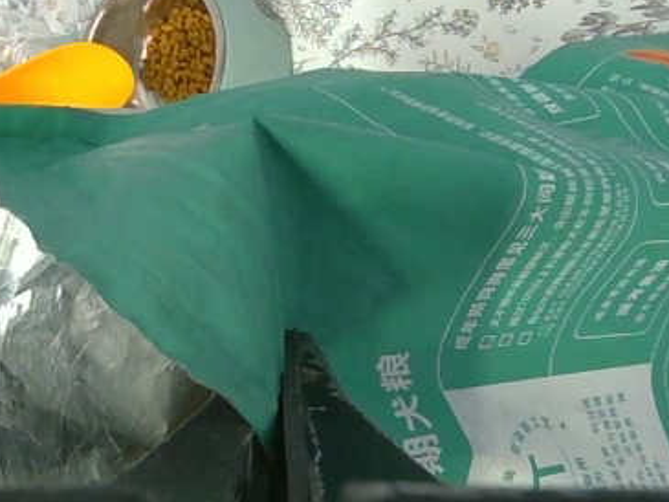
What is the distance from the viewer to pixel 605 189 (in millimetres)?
171

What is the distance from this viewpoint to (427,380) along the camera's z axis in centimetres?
16.1

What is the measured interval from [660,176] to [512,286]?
47mm

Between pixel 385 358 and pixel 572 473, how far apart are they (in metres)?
0.053

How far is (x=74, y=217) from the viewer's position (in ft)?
0.381

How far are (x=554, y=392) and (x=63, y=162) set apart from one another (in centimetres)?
11.1

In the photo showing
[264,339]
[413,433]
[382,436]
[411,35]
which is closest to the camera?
[382,436]

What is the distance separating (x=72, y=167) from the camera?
126 mm

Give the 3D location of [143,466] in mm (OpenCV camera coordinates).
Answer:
(-21, 23, 84)

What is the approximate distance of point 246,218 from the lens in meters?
0.122

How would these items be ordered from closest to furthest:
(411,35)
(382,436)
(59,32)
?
(382,436), (411,35), (59,32)

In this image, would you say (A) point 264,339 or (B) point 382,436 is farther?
(A) point 264,339

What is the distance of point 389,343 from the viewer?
0.157m

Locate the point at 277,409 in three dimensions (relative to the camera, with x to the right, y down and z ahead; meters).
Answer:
(-0.008, 0.021, 0.105)

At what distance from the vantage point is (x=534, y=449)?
0.171 metres

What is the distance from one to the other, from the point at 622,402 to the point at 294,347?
0.086 m

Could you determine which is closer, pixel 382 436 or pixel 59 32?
pixel 382 436

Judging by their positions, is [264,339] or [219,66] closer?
[264,339]

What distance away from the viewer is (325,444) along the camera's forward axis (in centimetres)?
9.0

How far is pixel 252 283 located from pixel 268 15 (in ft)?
1.516

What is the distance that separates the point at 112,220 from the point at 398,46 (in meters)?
0.420

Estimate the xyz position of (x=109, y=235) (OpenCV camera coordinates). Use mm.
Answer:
(-33, -2, 112)

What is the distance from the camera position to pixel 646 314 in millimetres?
179
